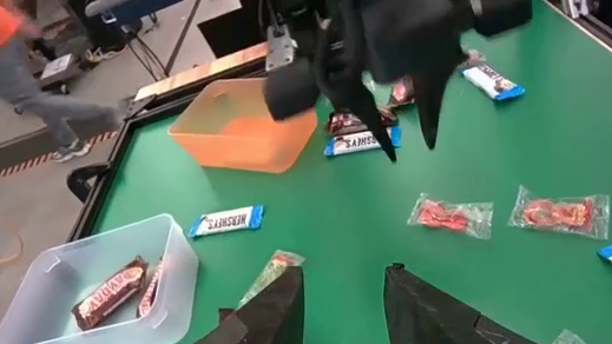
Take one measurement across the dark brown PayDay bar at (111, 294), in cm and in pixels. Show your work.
True span ≈ 9.3 cm
Endpoints: (77, 322), (146, 267)
Apparent span = √((146 − 77)² + (322 − 267)²) = 88 px
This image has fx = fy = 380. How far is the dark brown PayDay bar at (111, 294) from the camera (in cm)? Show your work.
Distance = focal length × true span ÷ apparent span = 380 × 9.3 ÷ 88 = 40.2 cm
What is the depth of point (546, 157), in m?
0.377
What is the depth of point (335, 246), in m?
0.391
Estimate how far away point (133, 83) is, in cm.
321.4
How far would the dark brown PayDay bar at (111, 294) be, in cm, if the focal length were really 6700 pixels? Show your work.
Distance = focal length × true span ÷ apparent span = 6700 × 9.3 ÷ 88 = 708.1 cm
